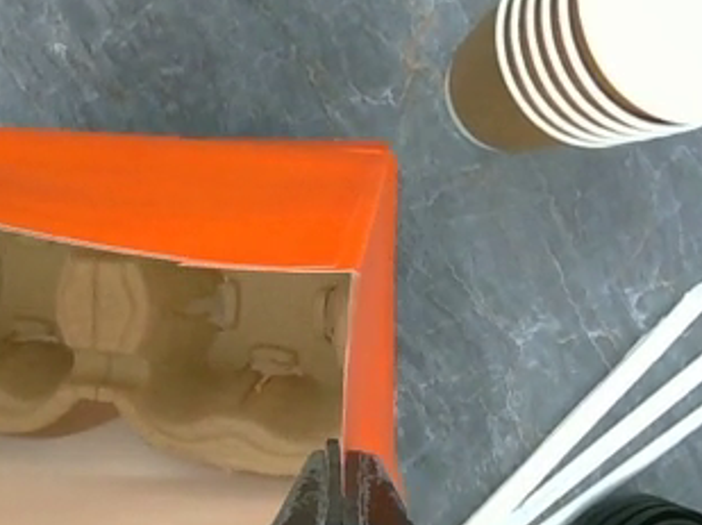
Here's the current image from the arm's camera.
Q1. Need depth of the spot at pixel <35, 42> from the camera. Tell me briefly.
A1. Approximately 411 millimeters.

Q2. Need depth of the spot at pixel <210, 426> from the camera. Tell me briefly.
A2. 323 millimeters or so.

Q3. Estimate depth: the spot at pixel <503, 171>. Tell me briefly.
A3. 474 millimeters.

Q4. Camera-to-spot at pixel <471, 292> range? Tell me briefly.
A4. Looks like 466 millimeters.

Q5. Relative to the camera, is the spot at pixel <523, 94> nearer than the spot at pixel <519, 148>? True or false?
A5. True

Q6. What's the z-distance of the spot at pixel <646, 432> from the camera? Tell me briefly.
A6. 490 millimeters or so.

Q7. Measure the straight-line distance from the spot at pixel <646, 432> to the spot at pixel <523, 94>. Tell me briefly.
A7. ~225 millimeters

